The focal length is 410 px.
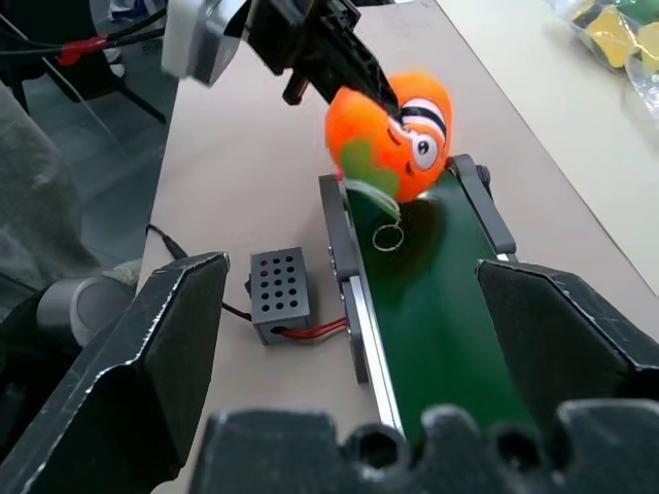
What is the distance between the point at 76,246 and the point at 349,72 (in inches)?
36.24

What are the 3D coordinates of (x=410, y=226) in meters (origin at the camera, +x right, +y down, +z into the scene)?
(0.059, -0.012, 0.272)

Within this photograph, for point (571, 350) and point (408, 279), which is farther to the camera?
point (408, 279)

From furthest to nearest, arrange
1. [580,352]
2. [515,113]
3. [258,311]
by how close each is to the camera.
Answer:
[515,113]
[258,311]
[580,352]

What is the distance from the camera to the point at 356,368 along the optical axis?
260mm

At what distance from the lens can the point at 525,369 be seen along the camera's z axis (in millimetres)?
83

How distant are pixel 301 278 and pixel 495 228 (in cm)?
13.5

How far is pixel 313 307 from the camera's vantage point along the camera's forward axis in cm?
30.9

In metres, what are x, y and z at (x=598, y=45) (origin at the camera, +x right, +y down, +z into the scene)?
(0.326, -0.234, 0.475)

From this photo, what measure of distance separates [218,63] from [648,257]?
340 millimetres

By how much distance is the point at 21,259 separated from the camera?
0.756m

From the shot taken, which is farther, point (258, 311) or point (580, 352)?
point (258, 311)

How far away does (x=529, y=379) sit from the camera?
0.081 meters

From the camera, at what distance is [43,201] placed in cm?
80.8

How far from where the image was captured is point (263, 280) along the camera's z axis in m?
0.291

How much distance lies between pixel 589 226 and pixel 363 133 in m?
0.232

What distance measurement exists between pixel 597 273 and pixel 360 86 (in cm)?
23.1

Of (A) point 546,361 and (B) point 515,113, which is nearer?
(A) point 546,361

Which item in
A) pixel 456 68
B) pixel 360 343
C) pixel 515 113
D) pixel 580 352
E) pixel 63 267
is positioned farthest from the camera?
pixel 63 267

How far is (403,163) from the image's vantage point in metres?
0.236

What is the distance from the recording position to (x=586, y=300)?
6.9 cm

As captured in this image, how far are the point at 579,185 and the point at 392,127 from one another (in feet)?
0.774

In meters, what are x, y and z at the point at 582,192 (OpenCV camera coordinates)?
(0.232, -0.046, 0.360)
